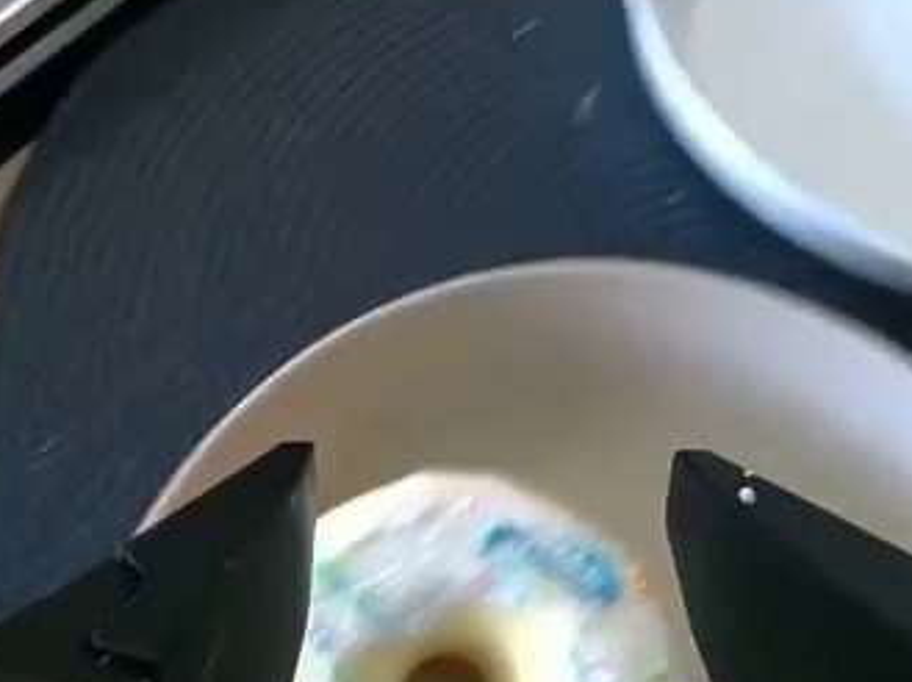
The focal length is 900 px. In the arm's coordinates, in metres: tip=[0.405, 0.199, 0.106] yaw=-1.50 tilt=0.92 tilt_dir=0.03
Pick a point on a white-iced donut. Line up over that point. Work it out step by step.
White-iced donut: at (453, 675)
Going straight down, the gripper lands at: (472, 622)
Offset right in the picture ≈ -0.004 m
Offset up in the picture ≈ -0.009 m
Picture right, in the arm's axes = (cos(yaw), sin(yaw)) = (cos(-1.50), sin(-1.50)) = (0.071, -0.997)
Picture up, in the arm's axes = (-sin(yaw), cos(yaw)) = (0.997, 0.071)
Move = offset right × picture right + offset up × picture up = -0.004 × (0.071, -0.997) + (-0.009) × (0.997, 0.071) = (-0.009, 0.003) m
Goal = tip + move = (0.405, 0.199) + (-0.009, 0.003) = (0.396, 0.202) m
Length of the move = √((-0.009)² + 0.003²) = 0.009 m
Already lined up (within 0.02 m)? 0.009 < 0.02, so yes
